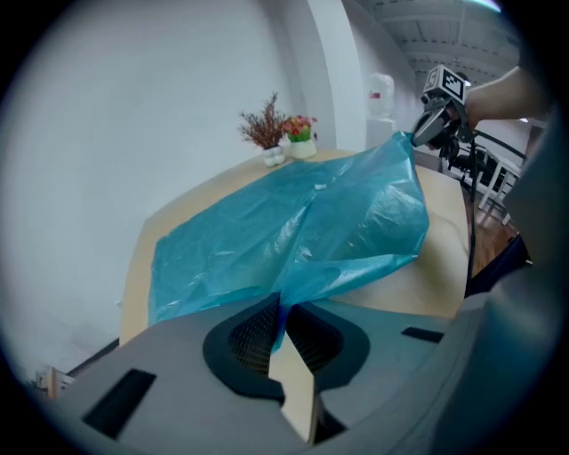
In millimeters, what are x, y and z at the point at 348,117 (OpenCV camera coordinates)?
(523, -875, 856)

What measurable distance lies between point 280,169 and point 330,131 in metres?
0.711

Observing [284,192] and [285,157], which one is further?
[285,157]

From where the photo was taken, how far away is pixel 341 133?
2.932 ft

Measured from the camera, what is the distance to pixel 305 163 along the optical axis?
1.674 ft

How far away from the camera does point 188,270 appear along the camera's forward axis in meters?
0.242

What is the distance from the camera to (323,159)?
1.709ft

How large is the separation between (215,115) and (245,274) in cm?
85.2

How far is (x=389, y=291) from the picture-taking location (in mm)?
141

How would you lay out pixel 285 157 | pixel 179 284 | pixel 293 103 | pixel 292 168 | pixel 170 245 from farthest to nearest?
pixel 293 103
pixel 285 157
pixel 292 168
pixel 170 245
pixel 179 284

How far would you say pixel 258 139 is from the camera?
50.4 cm

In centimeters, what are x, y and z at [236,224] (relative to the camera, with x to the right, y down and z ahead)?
(-11.2, -0.3, 31.0)

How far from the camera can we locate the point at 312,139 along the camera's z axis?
537mm

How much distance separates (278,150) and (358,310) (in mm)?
612

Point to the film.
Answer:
(294, 227)

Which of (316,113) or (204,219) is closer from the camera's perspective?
(204,219)

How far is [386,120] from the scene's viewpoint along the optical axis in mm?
925

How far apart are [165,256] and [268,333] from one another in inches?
14.72
